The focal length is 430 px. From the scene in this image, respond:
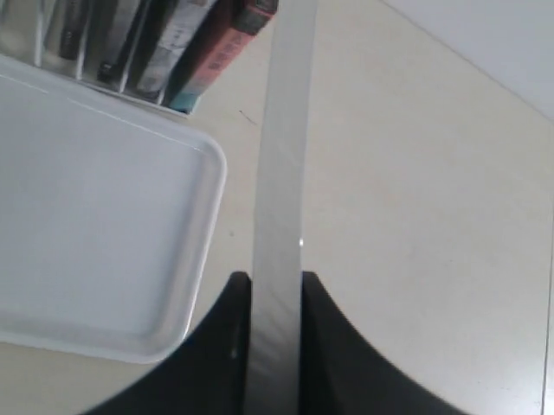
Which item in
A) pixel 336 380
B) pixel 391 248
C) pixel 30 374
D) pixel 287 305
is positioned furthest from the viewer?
pixel 391 248

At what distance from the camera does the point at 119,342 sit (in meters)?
0.322

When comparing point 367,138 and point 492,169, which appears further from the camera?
point 492,169

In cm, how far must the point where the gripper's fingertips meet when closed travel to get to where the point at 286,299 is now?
2.3

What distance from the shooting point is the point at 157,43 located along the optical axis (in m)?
0.290

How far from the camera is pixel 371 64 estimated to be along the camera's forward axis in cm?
50.8

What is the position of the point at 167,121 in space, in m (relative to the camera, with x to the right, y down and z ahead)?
(-0.093, -0.059, 0.368)

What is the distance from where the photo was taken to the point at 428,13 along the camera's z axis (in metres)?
0.539

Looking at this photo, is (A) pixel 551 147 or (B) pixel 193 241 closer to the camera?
(B) pixel 193 241

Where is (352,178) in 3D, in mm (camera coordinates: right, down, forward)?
(83, -12, 462)

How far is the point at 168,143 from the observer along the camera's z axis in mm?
369

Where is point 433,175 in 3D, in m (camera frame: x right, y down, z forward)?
(0.191, -0.017, 0.518)

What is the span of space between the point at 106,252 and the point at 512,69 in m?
0.563

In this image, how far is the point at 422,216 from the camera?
1.633 ft

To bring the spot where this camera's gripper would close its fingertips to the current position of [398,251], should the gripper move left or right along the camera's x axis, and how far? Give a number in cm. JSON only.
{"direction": "right", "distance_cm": 13.6}

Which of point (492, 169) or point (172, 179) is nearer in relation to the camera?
point (172, 179)

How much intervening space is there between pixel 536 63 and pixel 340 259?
0.388m

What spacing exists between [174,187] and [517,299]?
452mm

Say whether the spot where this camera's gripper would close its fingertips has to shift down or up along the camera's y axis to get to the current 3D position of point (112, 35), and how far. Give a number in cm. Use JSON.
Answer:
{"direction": "up", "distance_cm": 13.7}

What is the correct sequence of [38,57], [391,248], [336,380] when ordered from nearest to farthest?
1. [336,380]
2. [38,57]
3. [391,248]

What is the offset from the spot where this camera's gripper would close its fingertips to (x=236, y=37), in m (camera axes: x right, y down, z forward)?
(-0.024, -0.127, 0.146)

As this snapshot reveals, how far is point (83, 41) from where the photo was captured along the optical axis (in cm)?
31.9

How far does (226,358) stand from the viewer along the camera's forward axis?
75 millimetres

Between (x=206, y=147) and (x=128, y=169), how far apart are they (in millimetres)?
70

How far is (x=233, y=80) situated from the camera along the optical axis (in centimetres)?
41.8

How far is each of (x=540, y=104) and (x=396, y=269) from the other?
14.81 inches

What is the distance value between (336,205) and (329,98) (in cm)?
12.0
